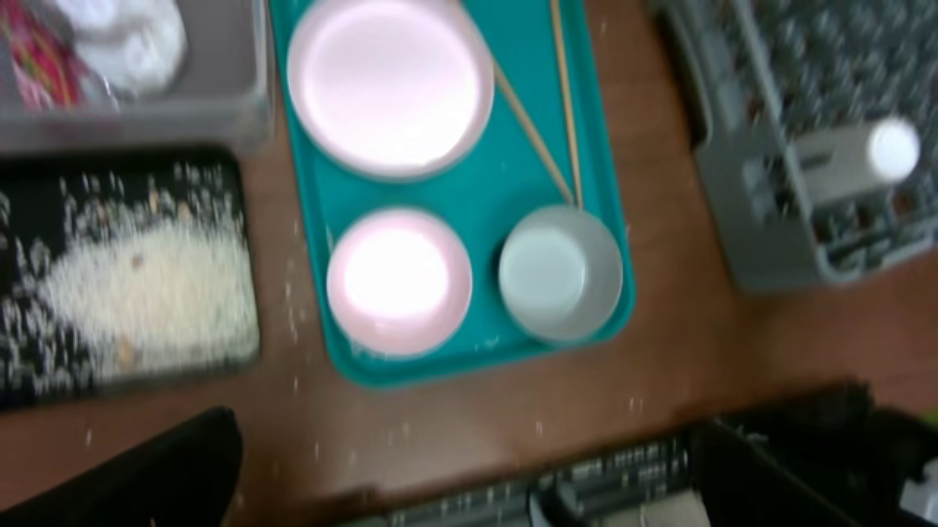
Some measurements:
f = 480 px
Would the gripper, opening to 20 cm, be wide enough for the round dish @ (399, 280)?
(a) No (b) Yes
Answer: b
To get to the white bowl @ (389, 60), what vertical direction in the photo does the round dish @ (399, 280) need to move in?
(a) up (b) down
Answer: a
